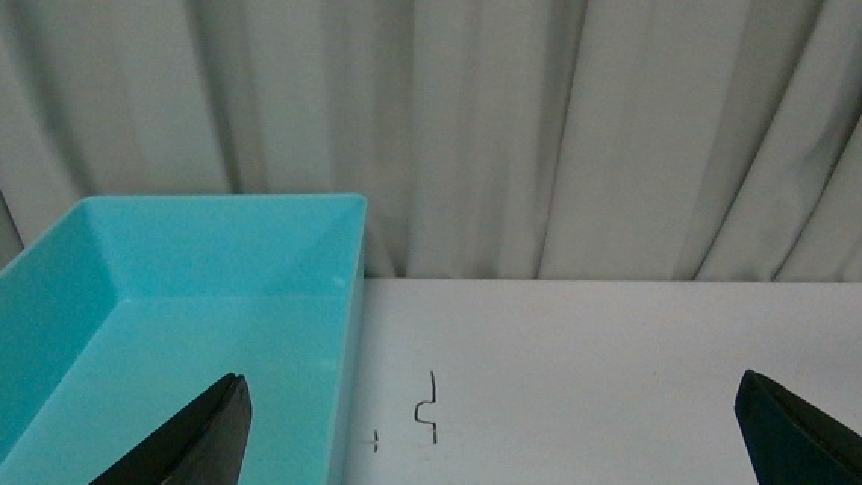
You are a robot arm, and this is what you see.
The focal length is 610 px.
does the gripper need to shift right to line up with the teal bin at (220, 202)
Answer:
No
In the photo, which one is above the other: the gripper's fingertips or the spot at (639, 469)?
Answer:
The gripper's fingertips
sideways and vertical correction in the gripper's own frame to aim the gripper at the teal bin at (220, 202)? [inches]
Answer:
7.2 left; 5.8 down
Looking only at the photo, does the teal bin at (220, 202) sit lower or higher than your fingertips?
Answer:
Higher
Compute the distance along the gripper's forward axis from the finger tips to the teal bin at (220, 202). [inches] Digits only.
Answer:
14.9
